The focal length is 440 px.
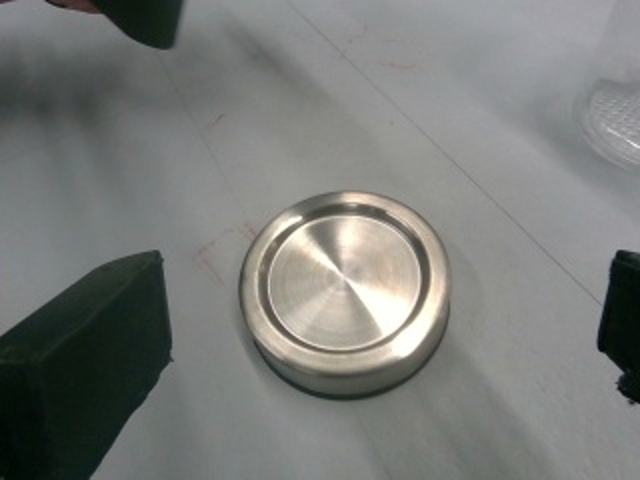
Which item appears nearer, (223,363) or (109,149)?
(223,363)

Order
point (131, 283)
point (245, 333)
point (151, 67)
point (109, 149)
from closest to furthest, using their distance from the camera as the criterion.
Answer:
point (131, 283)
point (245, 333)
point (109, 149)
point (151, 67)

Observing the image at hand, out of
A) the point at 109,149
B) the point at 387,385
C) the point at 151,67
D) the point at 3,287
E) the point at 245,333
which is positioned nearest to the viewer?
the point at 387,385

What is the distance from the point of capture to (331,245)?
155 mm

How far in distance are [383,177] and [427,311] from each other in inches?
3.02

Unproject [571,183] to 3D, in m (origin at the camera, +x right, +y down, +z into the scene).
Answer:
(0.105, -0.024, 0.176)

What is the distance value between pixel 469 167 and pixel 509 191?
0.02 meters

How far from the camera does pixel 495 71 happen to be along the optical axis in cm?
22.3

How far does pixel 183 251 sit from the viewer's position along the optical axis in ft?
0.61

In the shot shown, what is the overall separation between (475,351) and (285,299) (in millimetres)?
66

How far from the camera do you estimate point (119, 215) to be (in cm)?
20.3

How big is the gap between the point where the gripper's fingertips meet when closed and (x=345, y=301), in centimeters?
3.4

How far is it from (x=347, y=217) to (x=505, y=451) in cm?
9.1

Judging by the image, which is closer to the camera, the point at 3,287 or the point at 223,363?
the point at 223,363

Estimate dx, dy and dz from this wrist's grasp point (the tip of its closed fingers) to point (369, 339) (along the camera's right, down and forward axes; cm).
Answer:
(0.0, 2.4, 2.1)

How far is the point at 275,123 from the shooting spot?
0.22 meters

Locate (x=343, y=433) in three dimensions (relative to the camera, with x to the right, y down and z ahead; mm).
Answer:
(7, 61, 136)

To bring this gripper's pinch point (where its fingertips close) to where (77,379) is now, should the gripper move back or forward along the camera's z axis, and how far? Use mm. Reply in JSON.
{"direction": "back", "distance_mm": 50}

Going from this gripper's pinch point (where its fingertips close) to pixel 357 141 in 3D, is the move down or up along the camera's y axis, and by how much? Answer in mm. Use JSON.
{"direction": "up", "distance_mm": 54}

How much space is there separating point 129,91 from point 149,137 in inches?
1.83

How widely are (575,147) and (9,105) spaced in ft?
1.01

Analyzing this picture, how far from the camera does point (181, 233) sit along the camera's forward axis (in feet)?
0.63

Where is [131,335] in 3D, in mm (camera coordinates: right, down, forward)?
(-31, 16, 73)

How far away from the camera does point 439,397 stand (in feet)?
0.45

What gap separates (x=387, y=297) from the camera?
0.462 ft

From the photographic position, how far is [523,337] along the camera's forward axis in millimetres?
144

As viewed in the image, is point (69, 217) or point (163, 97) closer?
point (69, 217)
